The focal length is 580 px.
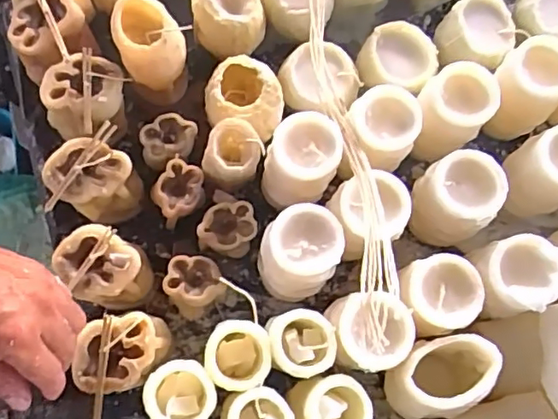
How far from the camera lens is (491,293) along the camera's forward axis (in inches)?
18.52

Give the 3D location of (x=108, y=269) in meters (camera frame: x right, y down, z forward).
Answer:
(-0.141, 0.050, 0.475)

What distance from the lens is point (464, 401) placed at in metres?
0.444

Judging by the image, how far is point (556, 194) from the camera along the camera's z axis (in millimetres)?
511

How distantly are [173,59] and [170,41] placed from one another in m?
0.017

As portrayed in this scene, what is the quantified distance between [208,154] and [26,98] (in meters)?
0.219

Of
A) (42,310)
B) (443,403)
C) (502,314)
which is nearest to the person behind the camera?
(42,310)

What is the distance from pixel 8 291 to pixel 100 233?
0.126 meters

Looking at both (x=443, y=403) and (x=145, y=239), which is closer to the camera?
(x=443, y=403)

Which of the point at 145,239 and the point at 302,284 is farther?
the point at 145,239

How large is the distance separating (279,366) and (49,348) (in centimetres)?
17.1

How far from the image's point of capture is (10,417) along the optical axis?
1.129 meters

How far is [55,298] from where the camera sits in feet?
1.284

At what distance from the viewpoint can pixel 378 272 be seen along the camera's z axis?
0.455 m

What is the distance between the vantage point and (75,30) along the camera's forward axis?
0.534 meters

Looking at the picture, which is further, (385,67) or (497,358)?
(385,67)

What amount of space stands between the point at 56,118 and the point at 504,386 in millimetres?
464

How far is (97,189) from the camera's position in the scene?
0.488 meters

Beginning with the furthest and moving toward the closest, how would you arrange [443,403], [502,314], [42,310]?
[502,314] > [443,403] > [42,310]

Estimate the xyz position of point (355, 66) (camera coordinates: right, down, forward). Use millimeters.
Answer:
(76, -141, 574)

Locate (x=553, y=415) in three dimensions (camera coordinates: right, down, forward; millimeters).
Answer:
(222, 166, 475)

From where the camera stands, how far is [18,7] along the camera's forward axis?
0.537 meters

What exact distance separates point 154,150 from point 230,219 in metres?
0.095
